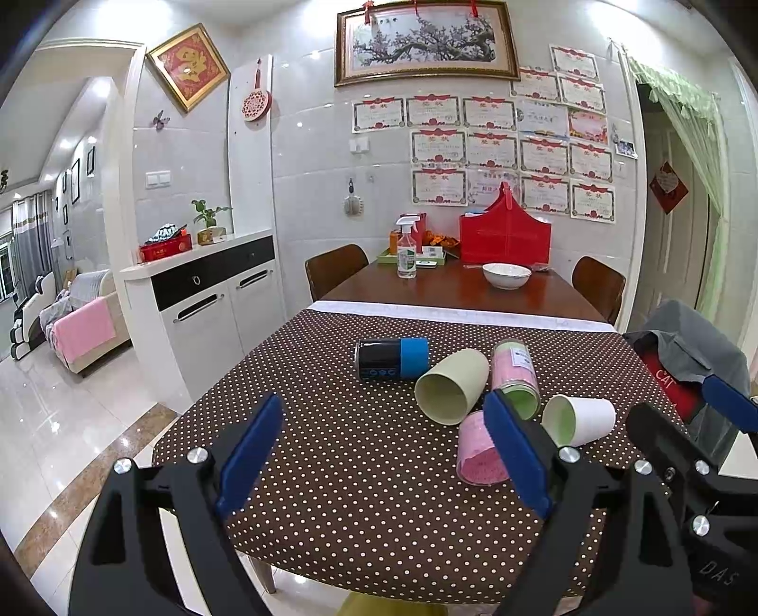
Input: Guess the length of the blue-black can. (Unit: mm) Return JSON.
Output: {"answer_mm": 113}
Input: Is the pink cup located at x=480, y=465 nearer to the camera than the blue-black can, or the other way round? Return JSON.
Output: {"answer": "pink cup"}
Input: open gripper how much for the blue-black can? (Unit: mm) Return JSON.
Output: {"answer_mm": 64}
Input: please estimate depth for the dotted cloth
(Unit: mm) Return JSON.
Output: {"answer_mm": 264}
